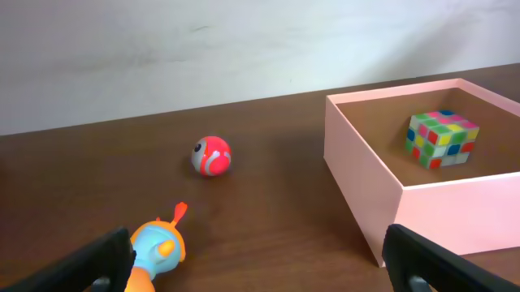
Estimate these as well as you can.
In this image, is the red ball at (210, 156) narrower than 100 millimeters?
yes
how far away is the cube at (443, 139) from the camera in this shot
332 millimeters
Which is nearer to us in this shot, the red ball at (210, 156) or the orange-and-blue toy at (158, 248)?
the orange-and-blue toy
